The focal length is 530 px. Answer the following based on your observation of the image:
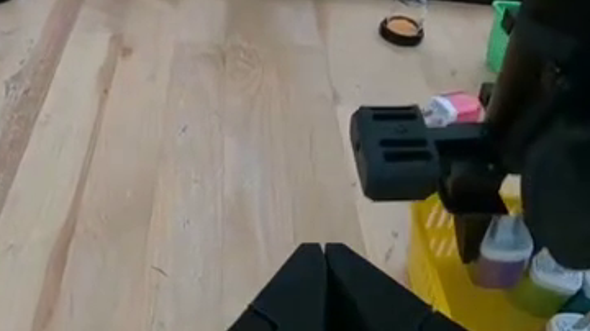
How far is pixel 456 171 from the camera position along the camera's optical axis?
0.26 metres

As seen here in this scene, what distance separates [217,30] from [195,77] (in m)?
0.08

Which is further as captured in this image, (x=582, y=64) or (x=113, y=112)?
(x=113, y=112)

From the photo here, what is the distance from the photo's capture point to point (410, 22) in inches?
21.58

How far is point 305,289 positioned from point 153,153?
1.046 ft

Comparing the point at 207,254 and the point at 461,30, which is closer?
the point at 207,254

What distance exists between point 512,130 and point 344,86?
249 mm

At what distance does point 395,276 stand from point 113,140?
22.1 cm

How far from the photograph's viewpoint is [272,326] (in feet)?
0.23

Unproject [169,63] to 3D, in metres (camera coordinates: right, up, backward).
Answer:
(-0.110, 0.090, -0.462)

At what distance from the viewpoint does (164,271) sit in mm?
315

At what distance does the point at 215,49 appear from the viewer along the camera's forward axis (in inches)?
19.18

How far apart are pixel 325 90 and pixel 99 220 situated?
22.5cm

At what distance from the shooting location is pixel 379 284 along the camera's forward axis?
84mm

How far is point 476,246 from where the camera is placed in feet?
1.01

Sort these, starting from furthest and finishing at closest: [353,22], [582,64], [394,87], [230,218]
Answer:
[353,22], [394,87], [230,218], [582,64]

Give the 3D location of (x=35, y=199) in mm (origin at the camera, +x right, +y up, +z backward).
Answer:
(-169, -22, -337)

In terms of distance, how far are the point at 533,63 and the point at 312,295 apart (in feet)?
0.59

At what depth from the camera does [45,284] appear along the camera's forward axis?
0.30 m

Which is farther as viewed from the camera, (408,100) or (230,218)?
(408,100)

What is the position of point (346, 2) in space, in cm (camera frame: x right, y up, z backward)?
(5.6, 17.9, -58.9)

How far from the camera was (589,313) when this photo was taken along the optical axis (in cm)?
30.9

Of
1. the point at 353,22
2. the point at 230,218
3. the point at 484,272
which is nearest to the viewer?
the point at 484,272
